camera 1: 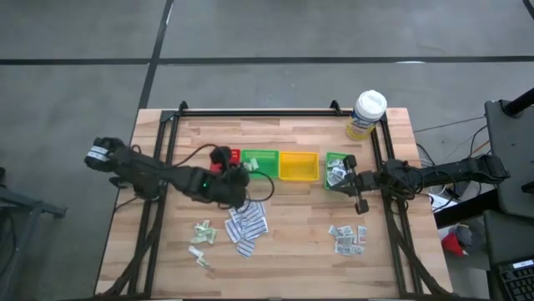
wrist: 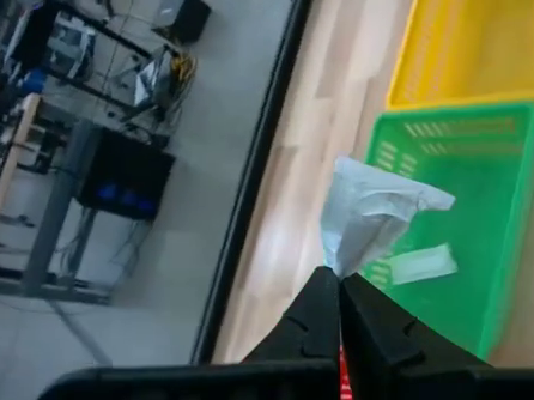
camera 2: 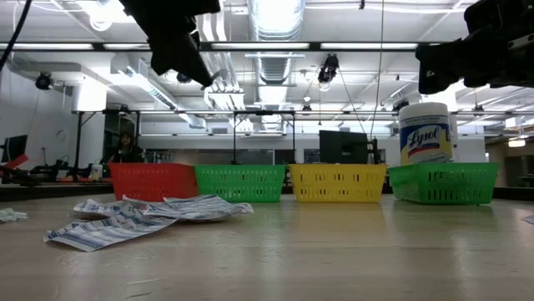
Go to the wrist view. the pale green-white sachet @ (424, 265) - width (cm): 2.2
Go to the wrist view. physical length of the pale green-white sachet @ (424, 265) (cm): 4.8
